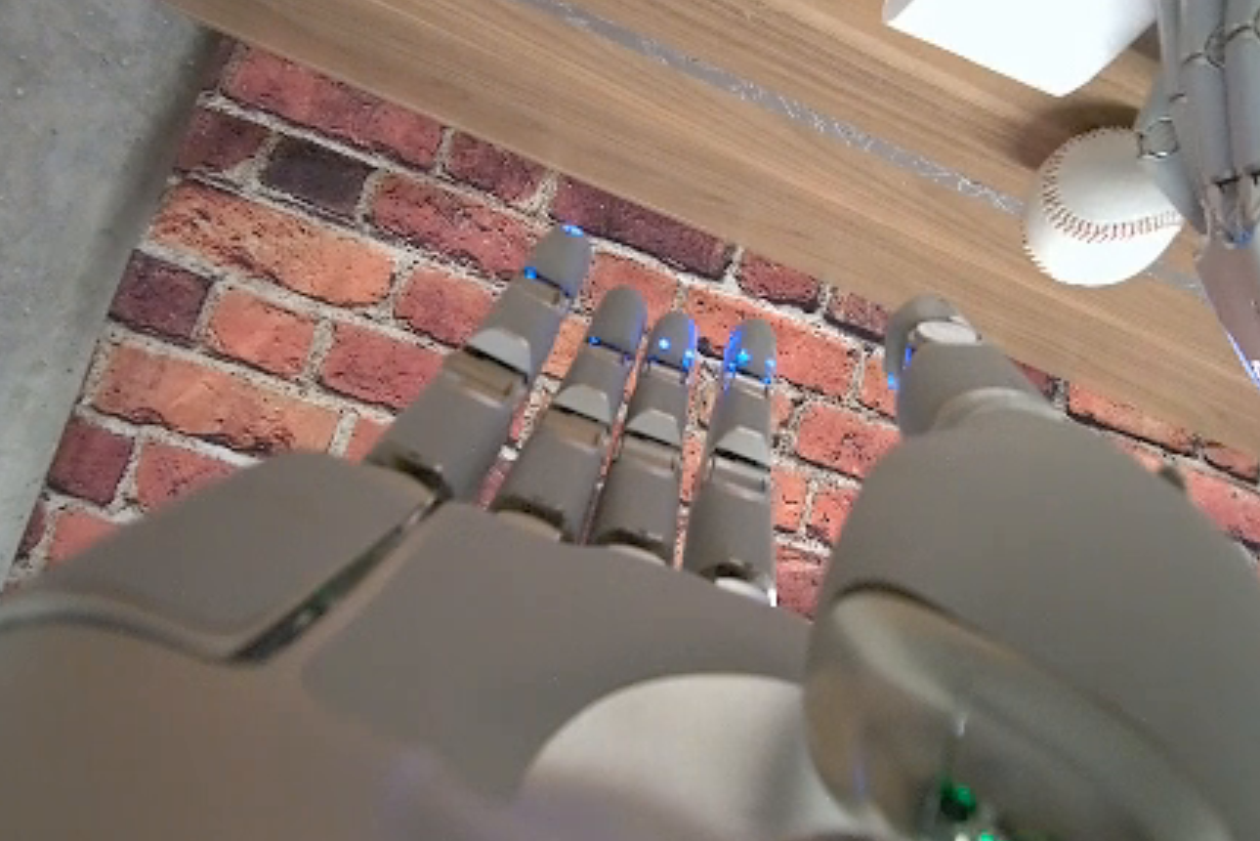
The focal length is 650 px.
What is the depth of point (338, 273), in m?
0.58
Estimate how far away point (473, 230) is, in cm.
61.0
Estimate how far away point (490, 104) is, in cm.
53.3
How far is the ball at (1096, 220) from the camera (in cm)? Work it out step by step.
Real size: about 6.9 cm
Edge pixels: (1058, 149), (1127, 278)
Apparent size = sqrt((1127 - 1058)^2 + (278 - 149)^2) = 146 px
Distance = focal length * real size / apparent size = 650 * 6.9 / 146 = 30.7 cm
